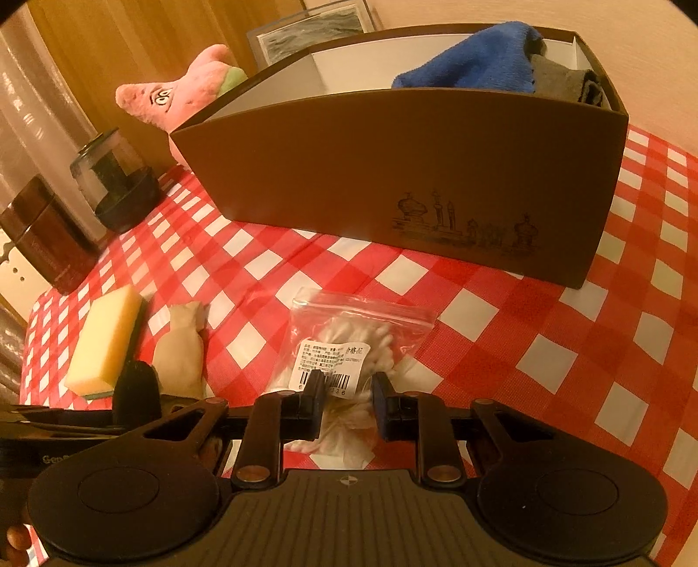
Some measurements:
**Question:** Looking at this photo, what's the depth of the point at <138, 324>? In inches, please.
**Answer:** about 11.1 inches

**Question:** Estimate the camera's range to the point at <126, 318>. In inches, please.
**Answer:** about 10.2 inches

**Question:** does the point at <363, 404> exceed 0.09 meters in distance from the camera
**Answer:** yes

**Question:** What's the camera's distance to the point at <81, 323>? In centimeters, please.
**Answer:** about 32.4 centimeters

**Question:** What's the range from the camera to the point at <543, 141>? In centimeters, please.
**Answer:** about 10.9 centimeters

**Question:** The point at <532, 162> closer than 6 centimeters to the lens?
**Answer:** no

